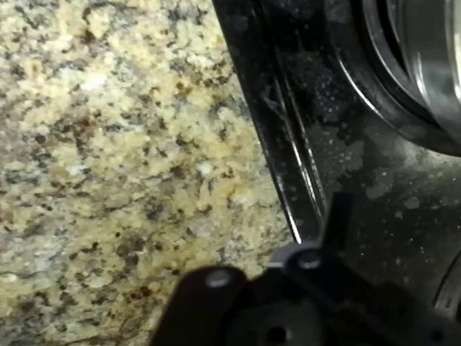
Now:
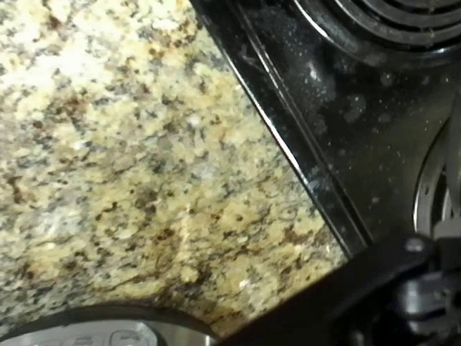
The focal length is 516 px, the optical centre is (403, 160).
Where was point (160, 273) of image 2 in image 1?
[123, 339]
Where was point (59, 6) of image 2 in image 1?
[98, 22]
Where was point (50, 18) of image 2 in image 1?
[85, 32]
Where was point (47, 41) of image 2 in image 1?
[75, 55]
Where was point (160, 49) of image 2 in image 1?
[188, 85]
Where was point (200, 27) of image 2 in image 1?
[234, 69]
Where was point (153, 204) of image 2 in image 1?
[136, 254]
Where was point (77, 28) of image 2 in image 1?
[110, 47]
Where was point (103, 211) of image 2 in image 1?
[80, 250]
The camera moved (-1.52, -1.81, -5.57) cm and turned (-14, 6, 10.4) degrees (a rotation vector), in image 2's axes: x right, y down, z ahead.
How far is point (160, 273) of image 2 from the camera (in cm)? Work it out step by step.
Match in image 1: (123, 339)
Lens distortion: small
Corrected for the turn = (123, 339) rotated by (14, -6, -10.4) degrees = (97, 264)
Parallax in x = 97 - 160 = -63 px
Pixels from centre = 97 - 403 = -306 px
Depth = (focal length * move right - pixels from centre * move ahead) / parallax = (516 * (-1.52) - (-306) * (-5.57)) / (-63) = (-784.32 - 1704.42) / (-63) = -2488.74 / (-63) = 39.5 cm
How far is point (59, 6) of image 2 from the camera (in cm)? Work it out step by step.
Match in image 1: (98, 22)
Lens distortion: small
Corrected for the turn = (98, 22) rotated by (14, -6, -10.4) degrees = (-51, -66)
Parallax in x = -51 - 59 = -110 px
Pixels from centre = -51 - 403 = -454 px
Depth = (focal length * move right - pixels from centre * move ahead) / parallax = (516 * (-1.52) - (-454) * (-5.57)) / (-110) = (-784.32 - 2528.78) / (-110) = -3313.1 / (-110) = 30.1 cm
